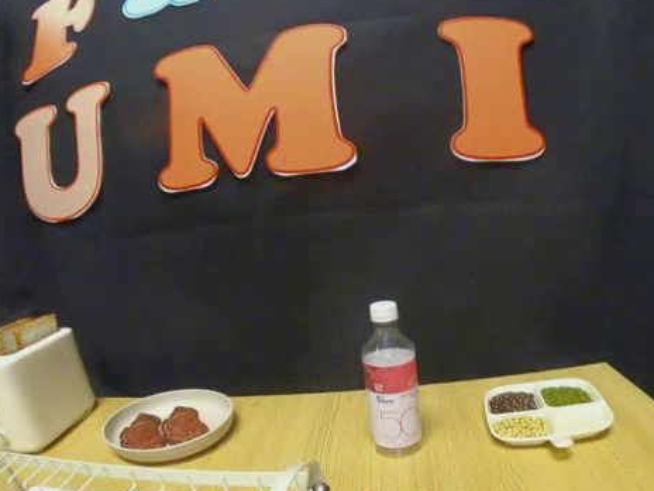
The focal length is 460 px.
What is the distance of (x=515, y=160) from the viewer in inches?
26.81

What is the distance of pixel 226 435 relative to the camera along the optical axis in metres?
0.56

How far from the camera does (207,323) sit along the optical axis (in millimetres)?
786

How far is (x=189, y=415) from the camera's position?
590 millimetres

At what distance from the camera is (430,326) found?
722mm

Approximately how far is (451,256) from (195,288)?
43.9 centimetres

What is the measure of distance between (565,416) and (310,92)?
0.66m

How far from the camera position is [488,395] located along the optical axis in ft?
1.81

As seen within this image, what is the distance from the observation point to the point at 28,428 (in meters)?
0.49

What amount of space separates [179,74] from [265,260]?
1.401 feet

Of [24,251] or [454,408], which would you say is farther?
[24,251]

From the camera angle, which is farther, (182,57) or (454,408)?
(182,57)

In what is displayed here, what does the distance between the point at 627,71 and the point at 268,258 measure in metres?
0.73

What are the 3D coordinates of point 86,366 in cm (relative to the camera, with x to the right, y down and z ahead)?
(-51.4, 26.4, 84.7)

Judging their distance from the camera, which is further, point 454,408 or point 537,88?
point 537,88

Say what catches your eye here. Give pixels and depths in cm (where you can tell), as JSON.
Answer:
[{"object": "white divided tray", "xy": [548, 411], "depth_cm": 46.1}, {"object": "cream toaster", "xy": [28, 388], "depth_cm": 51.4}, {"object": "shallow oval dish", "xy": [168, 423], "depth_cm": 56.6}, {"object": "clear plastic water bottle", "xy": [391, 381]}]

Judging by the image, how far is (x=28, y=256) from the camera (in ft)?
2.80

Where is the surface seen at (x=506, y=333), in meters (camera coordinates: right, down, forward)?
(0.294, 0.161, 0.703)
